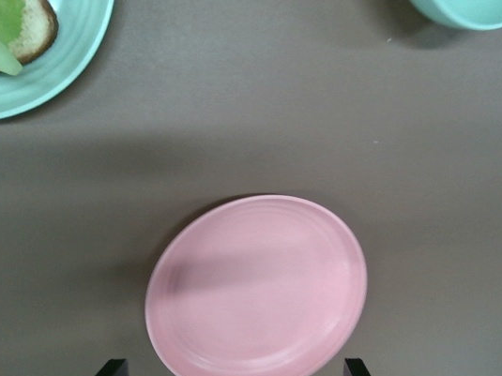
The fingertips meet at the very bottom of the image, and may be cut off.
how much to nudge the hand left or right for the pink plate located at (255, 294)
right 0.6 cm

How much more forward travel do the fingers need to be level with the pink plate?
[A] 55.3 cm
[B] 17.5 cm
[C] 31.1 cm
[D] 98.2 cm
[B] 17.5 cm

